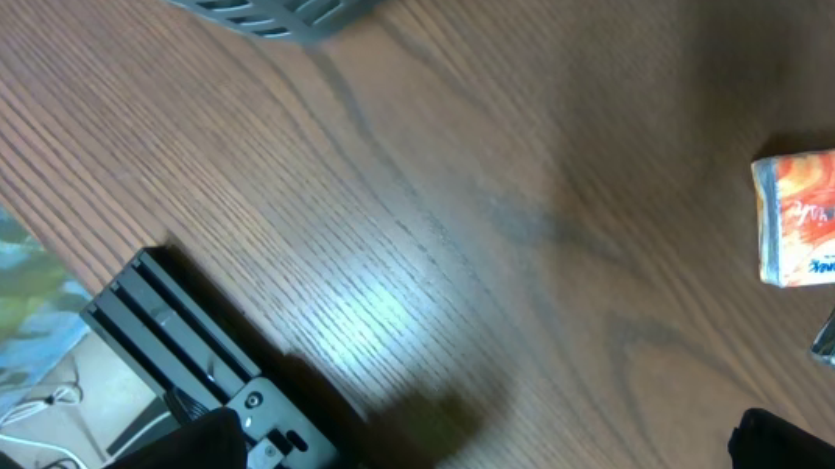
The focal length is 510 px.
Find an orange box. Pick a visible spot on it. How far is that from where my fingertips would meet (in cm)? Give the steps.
Where the fingertips would meet: at (478, 440), depth ≈ 9.5 cm
Orange box: at (810, 184), depth ≈ 27.0 cm
Forward = object depth - fingertip depth = 27.0 - 9.5 = 17.5 cm
Right of the fingertips ≈ 17.7 cm
Down from the fingertips ≈ -7.5 cm
Total distance = √(forward² + right² + down²) = √(17.5² + 17.7² + (-7.5)²) = 26.0 cm
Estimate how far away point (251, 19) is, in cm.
24.8
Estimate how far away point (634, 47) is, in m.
0.301
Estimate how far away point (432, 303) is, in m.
0.316
